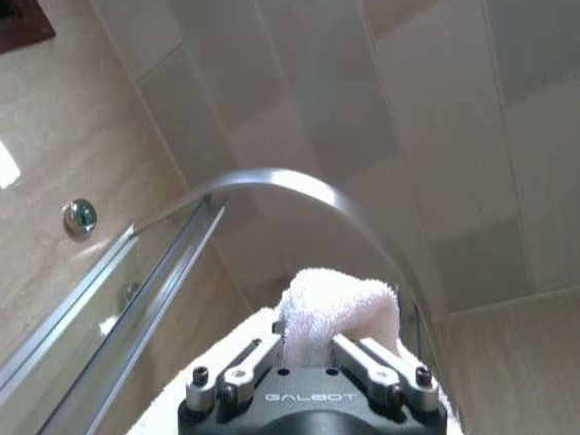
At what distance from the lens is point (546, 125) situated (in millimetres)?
1061

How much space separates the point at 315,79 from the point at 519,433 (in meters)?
1.052

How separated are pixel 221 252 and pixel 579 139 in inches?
55.04

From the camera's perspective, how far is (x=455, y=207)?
124.7 cm

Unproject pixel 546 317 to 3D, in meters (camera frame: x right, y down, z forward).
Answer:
(0.936, 0.273, 1.224)

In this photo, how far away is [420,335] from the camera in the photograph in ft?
3.003

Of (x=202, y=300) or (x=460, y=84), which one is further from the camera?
(x=202, y=300)

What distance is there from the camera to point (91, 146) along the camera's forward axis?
1165mm

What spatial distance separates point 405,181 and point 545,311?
628mm

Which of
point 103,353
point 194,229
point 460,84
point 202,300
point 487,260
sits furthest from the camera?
point 202,300

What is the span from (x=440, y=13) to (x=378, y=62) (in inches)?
8.06

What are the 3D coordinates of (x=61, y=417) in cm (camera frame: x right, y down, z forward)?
(-35.7, 23.4, 50.6)

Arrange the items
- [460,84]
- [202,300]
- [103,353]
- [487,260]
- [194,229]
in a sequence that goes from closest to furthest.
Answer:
[103,353], [194,229], [460,84], [487,260], [202,300]

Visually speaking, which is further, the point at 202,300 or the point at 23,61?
the point at 202,300

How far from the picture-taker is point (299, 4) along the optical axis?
1.107 meters

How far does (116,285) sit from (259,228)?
0.618 meters

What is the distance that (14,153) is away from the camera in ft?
3.117

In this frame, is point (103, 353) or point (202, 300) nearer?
point (103, 353)

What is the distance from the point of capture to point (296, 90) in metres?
1.226

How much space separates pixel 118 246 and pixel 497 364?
4.471 ft

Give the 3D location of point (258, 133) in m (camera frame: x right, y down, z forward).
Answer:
(-0.126, -0.253, 1.332)

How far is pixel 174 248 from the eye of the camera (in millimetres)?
849

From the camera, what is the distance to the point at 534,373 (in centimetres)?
109.7
